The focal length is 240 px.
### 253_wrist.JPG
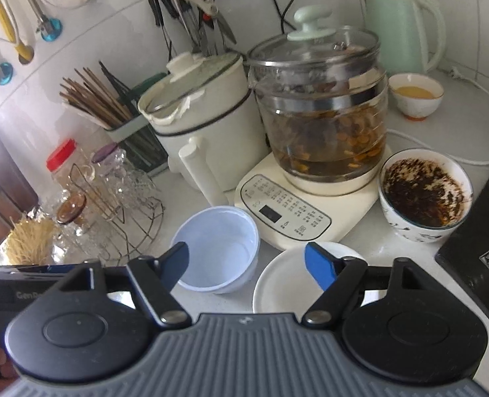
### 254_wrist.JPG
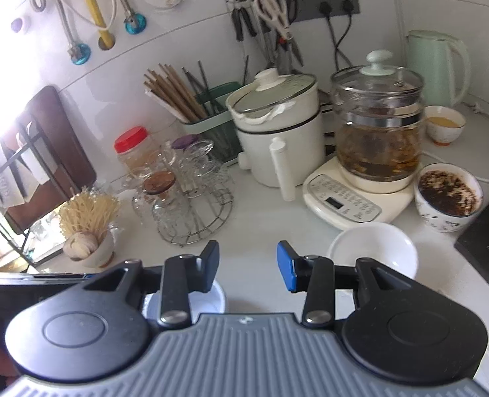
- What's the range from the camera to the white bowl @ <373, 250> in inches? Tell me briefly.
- 12.5 inches.
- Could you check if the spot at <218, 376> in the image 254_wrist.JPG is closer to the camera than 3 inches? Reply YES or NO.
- YES
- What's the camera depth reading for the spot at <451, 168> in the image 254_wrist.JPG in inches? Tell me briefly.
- Somewhere near 12.1 inches.
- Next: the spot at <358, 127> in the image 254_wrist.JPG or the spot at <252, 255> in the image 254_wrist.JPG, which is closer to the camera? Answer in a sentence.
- The spot at <358, 127> in the image 254_wrist.JPG is nearer the lens.
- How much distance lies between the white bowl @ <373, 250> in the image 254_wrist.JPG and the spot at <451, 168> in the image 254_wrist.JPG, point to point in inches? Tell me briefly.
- About 8.2 inches apart.
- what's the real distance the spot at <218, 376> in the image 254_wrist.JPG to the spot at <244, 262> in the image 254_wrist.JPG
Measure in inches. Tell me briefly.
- Close to 14.1 inches.
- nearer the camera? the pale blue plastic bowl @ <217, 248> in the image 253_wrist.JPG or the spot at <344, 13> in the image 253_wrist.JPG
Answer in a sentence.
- Pretty sure it's the pale blue plastic bowl @ <217, 248> in the image 253_wrist.JPG.
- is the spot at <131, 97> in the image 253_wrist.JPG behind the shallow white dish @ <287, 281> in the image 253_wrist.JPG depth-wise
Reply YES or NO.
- YES
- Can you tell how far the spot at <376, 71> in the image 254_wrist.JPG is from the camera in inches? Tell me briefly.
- Roughly 11.1 inches from the viewpoint.
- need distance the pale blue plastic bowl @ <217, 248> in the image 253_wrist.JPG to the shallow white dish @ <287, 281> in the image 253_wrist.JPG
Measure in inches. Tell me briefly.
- Roughly 4.9 inches.
